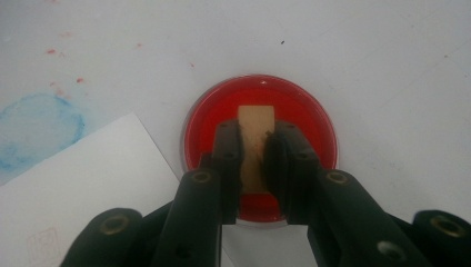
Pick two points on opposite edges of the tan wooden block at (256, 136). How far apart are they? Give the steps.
Actual size ≈ 3.4 cm
Opposite edges: (256, 106), (256, 193)
Size in the image = 193 - 106 = 87 px
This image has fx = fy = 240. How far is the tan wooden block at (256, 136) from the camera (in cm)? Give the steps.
Depth = focal length · actual size / size in the image = 240 · 3.4 / 87 = 9.4 cm
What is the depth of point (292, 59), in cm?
15.5
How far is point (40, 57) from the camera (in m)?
0.148
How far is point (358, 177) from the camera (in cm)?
13.2
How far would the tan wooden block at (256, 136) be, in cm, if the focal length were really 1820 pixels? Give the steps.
Depth = focal length · actual size / size in the image = 1820 · 3.4 / 87 = 71.1 cm
